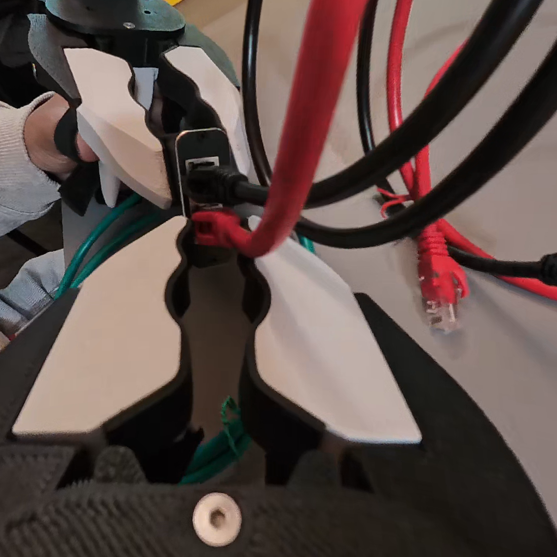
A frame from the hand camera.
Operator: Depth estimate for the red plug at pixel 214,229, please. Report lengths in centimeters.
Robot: 12.3 cm
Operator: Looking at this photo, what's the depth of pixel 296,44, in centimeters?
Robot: 29.9 cm
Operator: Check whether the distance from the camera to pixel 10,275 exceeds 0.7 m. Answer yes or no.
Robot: yes
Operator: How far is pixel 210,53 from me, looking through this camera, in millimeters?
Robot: 197 mm
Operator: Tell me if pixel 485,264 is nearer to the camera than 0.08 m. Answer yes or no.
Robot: no
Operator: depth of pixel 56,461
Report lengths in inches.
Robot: 2.3 in
